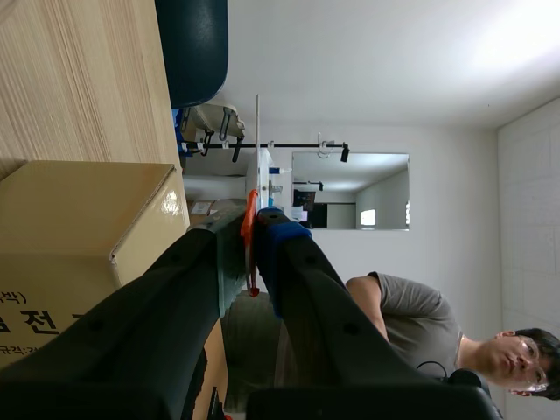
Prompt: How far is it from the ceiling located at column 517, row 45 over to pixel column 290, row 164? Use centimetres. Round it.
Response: Around 153 centimetres

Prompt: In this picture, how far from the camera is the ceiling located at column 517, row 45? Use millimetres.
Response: Around 1510 millimetres

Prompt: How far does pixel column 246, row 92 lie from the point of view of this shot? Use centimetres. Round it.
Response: Around 208 centimetres

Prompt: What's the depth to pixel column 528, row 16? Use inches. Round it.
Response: Around 52 inches

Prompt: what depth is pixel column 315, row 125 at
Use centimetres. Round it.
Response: Around 262 centimetres

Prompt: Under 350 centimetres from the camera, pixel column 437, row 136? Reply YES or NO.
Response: YES

